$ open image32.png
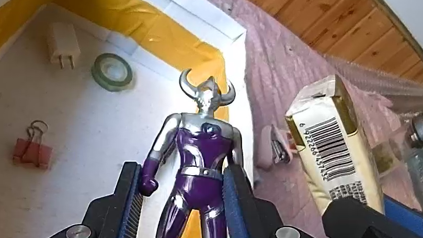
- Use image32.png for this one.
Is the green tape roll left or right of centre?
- Left.
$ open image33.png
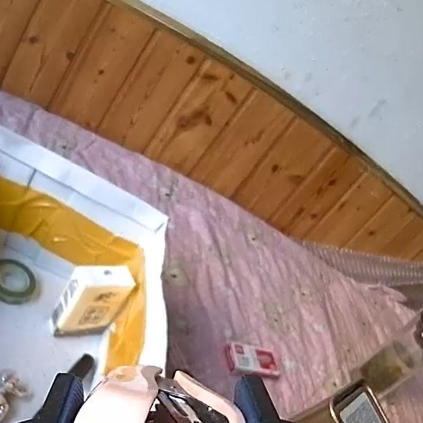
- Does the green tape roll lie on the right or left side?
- Left.
